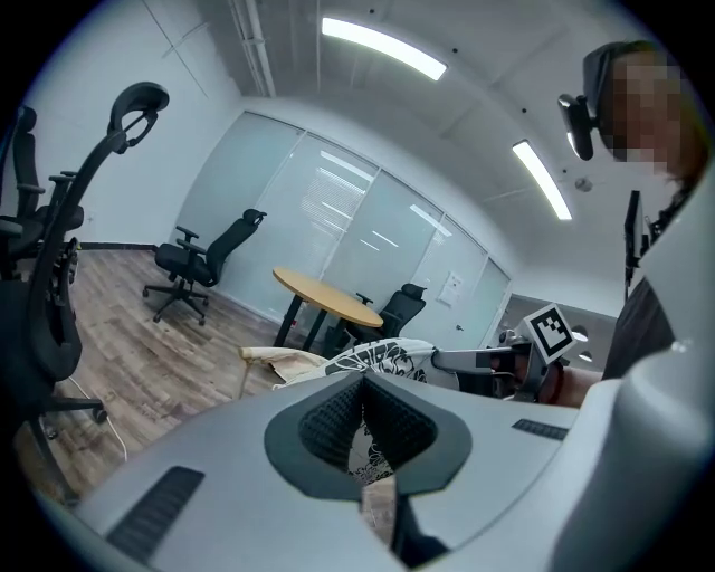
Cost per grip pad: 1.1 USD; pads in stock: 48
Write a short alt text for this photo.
A fisheye view from a gripper in an office with black swivel chairs, a small table and frosted glass panels.
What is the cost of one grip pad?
One grip pad costs 1.1 USD.
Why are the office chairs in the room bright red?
The office chairs aren't red; they are black.
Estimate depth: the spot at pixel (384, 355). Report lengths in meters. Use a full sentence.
Measured from the camera, the spot at pixel (384, 355) is 0.19 meters away.
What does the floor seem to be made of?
Wood or wood-look planks
